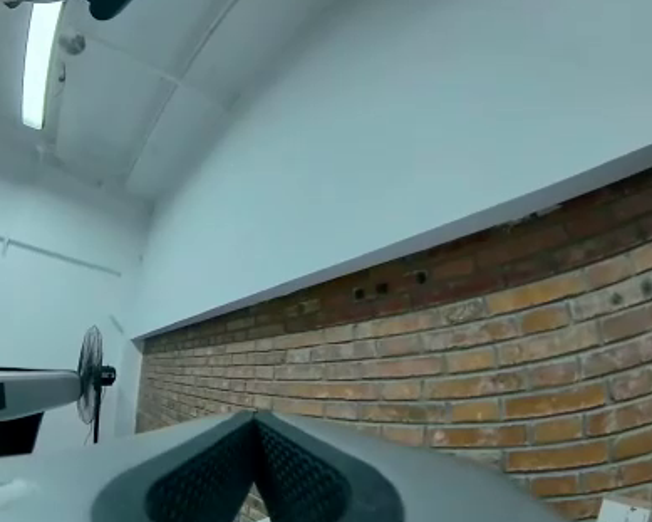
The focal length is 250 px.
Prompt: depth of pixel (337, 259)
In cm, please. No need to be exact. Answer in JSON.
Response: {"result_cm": 76}

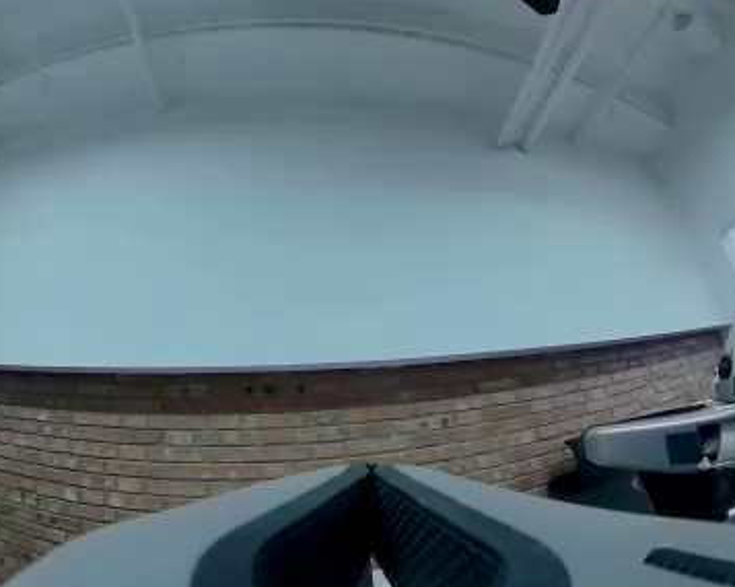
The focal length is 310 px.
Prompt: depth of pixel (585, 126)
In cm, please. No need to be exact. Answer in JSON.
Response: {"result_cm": 207}

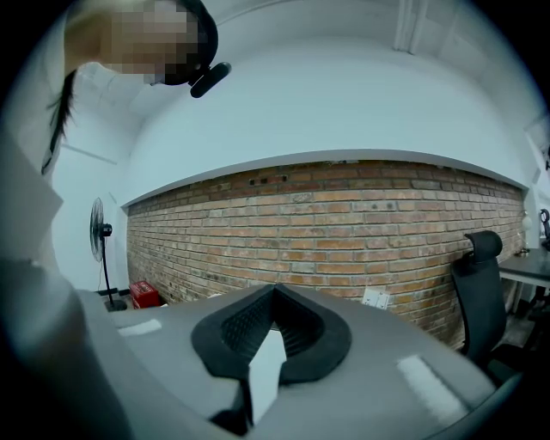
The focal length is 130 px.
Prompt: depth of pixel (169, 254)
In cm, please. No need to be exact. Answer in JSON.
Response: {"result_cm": 94}

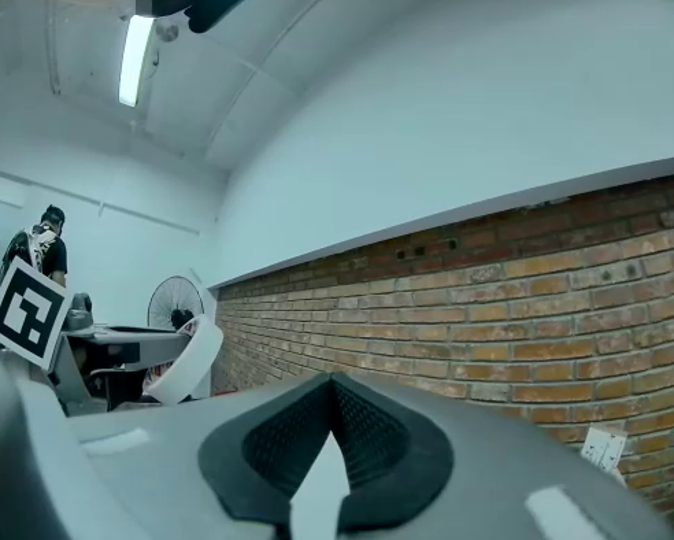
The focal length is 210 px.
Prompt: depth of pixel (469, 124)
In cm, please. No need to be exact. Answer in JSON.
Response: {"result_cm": 55}

